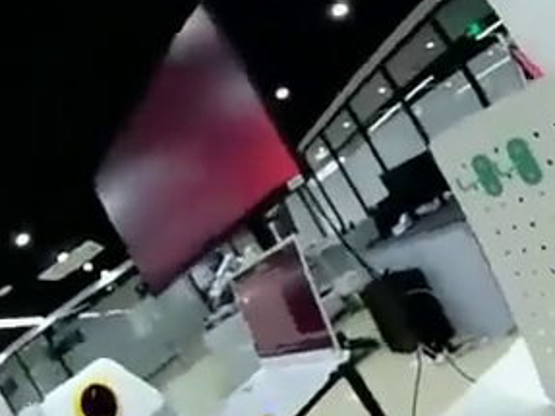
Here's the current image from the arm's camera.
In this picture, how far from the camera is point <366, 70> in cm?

468

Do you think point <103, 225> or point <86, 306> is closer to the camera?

point <103, 225>

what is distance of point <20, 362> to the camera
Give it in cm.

557

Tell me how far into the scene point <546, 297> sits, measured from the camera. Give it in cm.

35

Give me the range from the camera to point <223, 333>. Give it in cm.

401

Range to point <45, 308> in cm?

606

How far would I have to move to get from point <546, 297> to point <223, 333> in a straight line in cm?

394

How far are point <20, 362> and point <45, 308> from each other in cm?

103

